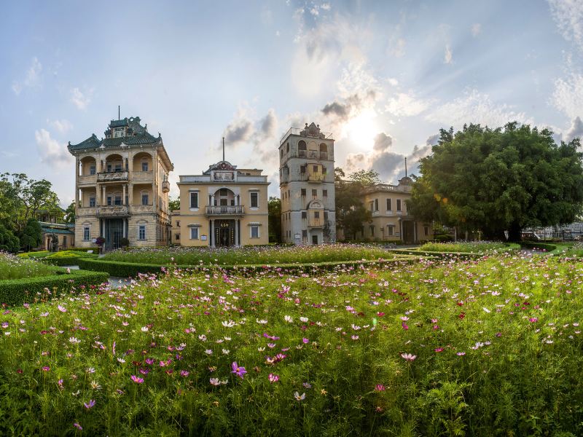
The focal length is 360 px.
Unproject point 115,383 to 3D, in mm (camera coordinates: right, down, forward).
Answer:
(-1593, 1494, 3254)

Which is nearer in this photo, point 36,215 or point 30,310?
point 30,310

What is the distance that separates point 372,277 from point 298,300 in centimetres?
344

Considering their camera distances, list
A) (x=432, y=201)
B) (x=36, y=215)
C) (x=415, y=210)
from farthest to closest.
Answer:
(x=36, y=215) → (x=415, y=210) → (x=432, y=201)

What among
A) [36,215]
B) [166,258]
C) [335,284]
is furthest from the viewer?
[36,215]

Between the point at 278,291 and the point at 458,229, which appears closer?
the point at 278,291

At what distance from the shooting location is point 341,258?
1708cm

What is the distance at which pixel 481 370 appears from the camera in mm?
3639

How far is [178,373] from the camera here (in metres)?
3.60

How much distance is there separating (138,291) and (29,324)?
2.35 meters

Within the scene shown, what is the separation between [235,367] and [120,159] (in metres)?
45.7

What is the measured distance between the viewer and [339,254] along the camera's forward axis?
17328mm

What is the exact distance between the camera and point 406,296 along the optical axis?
6402mm

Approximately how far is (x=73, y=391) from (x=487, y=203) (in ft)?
108

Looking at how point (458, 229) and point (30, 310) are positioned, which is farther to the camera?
point (458, 229)

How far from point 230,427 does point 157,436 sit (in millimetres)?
614

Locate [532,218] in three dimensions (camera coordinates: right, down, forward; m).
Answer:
(20.20, -0.03, 30.16)

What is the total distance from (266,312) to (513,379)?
10.7ft

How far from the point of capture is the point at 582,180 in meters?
31.7

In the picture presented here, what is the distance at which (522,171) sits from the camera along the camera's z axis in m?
29.3

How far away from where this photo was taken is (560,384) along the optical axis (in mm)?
3469

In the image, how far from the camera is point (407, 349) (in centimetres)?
396

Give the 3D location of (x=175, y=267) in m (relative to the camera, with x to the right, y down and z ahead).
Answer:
(-3.86, 1.64, 11.95)
